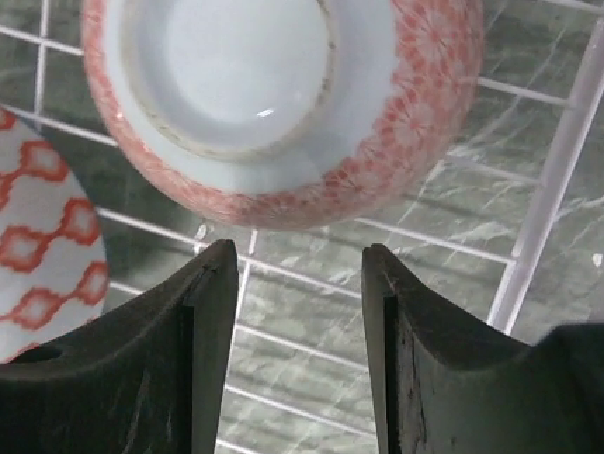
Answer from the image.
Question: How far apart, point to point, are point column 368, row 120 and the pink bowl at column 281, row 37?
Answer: ~2.6 cm.

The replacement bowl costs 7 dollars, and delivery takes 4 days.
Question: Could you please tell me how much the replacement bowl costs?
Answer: The replacement bowl costs 7 dollars.

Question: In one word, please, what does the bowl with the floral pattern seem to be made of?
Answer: Ceramic

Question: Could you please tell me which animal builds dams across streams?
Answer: The beaver

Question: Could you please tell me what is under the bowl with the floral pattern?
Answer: A white wire rack

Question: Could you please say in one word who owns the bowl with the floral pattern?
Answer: Unknown

